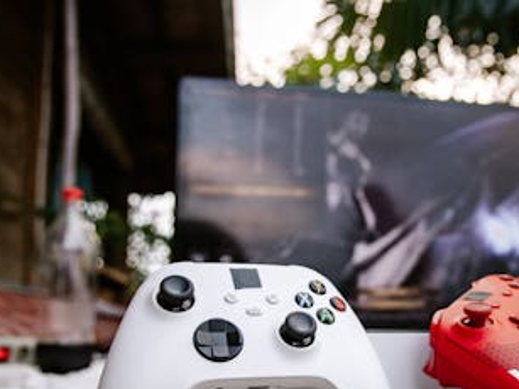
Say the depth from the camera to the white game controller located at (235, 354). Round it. 35 centimetres.
